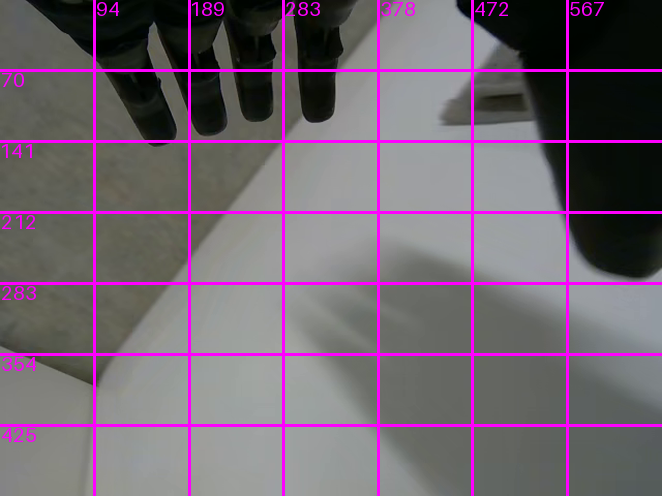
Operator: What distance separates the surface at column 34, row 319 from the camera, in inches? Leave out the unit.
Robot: 22.3
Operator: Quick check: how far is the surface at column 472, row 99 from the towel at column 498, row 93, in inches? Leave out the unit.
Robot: 0.9
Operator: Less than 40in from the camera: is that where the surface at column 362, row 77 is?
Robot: yes
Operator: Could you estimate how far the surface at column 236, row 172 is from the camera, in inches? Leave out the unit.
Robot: 25.5
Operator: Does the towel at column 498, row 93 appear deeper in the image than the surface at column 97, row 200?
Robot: no
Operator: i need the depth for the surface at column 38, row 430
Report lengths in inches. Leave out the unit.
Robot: 17.8
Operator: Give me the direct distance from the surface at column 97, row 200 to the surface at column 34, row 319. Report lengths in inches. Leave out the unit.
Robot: 7.5
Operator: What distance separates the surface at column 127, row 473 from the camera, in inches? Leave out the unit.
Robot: 14.1
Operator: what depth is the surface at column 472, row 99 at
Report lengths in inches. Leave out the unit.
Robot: 12.2
